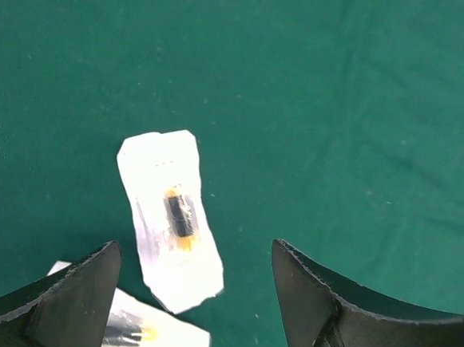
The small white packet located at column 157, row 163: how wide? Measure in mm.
Around 46 millimetres, I'd say.

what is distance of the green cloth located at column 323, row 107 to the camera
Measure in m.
About 0.248 metres from the camera.

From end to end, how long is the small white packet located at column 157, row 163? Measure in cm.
I'd put the small white packet located at column 157, row 163 at 11.6 centimetres.

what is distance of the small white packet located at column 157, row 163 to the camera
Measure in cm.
Around 19.5 centimetres.

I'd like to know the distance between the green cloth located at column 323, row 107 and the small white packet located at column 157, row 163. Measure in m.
Roughly 0.143 metres in a straight line.

